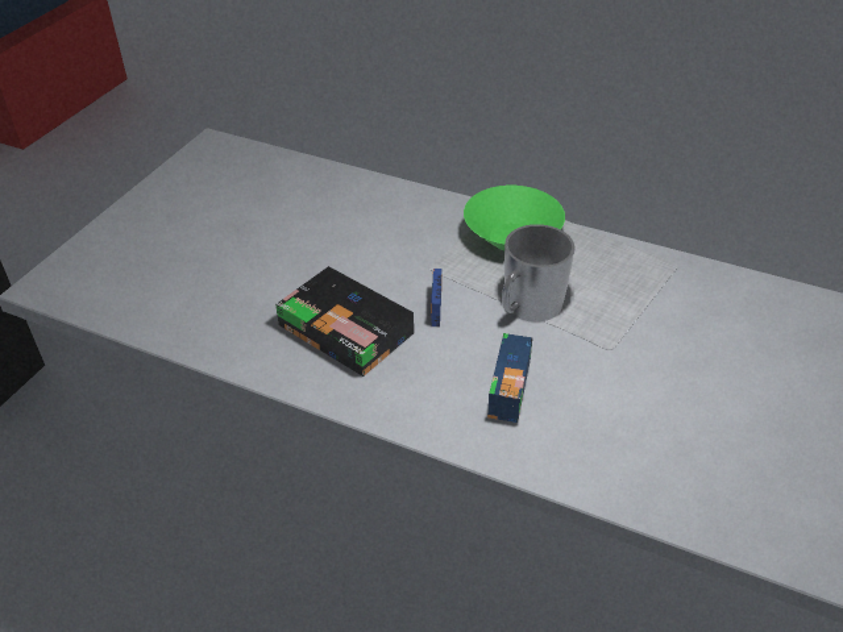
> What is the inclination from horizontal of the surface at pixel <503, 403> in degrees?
89 deg
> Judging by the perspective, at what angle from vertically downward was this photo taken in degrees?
47 deg
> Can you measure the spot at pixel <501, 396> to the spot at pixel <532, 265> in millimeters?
188 millimeters
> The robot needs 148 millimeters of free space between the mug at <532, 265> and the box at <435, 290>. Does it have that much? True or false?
false
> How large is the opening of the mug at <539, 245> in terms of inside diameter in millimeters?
84 millimeters
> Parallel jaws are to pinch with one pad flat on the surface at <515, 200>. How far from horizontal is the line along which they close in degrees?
43 deg
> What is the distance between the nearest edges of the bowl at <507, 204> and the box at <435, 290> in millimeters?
84 millimeters
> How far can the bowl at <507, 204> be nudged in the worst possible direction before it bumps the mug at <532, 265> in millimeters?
24 millimeters
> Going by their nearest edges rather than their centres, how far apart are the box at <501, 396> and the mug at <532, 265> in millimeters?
50 millimeters
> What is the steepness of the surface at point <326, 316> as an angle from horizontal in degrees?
0 deg
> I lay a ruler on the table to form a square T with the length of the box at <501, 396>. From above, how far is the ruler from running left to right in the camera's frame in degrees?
14 deg
